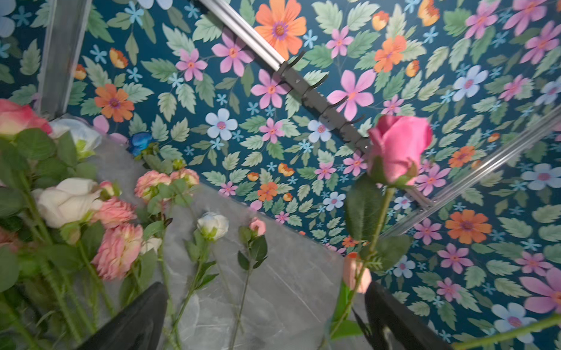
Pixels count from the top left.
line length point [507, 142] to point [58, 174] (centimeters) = 125.0
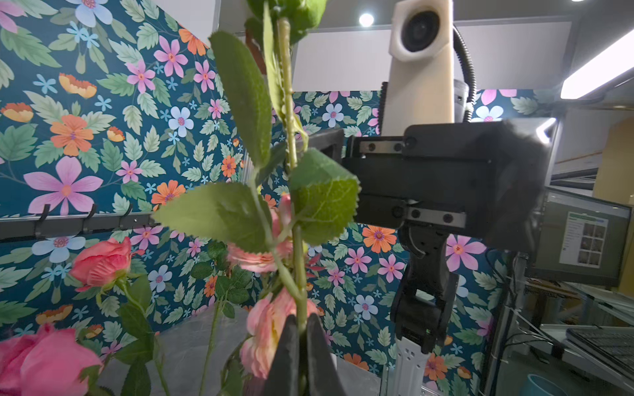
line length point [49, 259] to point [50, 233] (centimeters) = 8.5
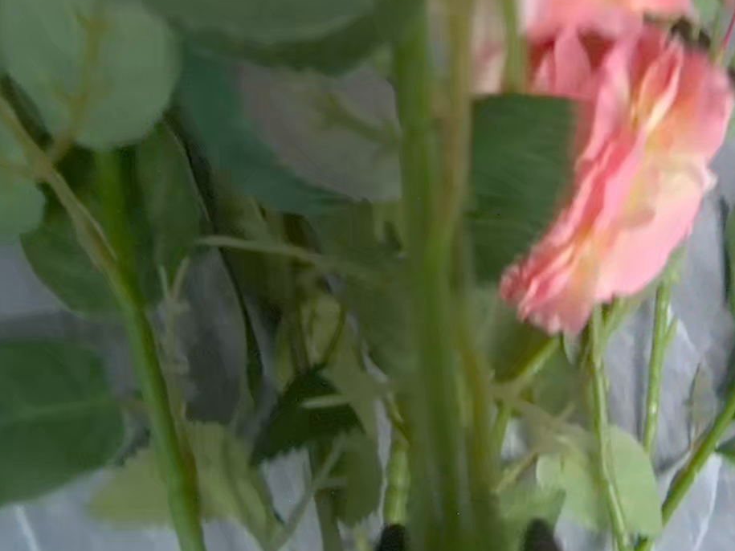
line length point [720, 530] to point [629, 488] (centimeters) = 9.3
